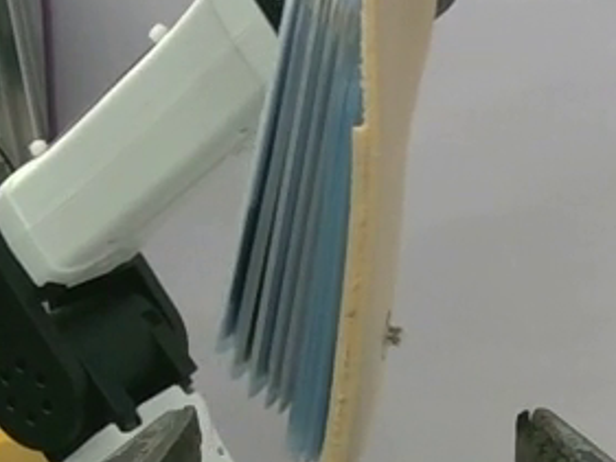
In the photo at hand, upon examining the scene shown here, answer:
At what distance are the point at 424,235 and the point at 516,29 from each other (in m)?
0.164

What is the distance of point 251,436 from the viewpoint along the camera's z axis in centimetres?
78.4

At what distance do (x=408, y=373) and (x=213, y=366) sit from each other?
16.0 centimetres

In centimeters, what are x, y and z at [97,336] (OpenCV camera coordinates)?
(-9.9, 5.1, 45.4)

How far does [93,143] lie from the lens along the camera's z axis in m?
0.419

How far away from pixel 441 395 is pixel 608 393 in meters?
0.131

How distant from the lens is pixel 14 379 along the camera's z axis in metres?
0.451

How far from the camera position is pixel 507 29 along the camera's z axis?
684 millimetres

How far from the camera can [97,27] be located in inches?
29.17

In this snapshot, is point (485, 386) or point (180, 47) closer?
point (180, 47)

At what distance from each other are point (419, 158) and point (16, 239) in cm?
35.1

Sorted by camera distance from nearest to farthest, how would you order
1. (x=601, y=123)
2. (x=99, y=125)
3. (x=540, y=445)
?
1. (x=540, y=445)
2. (x=99, y=125)
3. (x=601, y=123)

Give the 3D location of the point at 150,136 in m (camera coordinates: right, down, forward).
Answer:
(-0.065, -0.039, 0.407)

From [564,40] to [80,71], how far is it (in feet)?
1.193

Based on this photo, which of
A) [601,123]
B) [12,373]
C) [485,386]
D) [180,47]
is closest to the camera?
[180,47]

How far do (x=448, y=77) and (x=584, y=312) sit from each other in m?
0.206

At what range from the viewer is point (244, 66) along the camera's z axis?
1.232 ft

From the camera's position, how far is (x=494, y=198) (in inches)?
27.96

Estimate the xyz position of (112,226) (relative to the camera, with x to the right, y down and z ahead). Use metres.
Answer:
(-0.086, -0.001, 0.429)

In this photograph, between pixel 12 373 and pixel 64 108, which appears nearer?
pixel 12 373

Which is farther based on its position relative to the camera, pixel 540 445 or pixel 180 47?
pixel 180 47

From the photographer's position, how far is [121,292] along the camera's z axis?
0.475 metres

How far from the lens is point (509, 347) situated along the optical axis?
28.80 inches
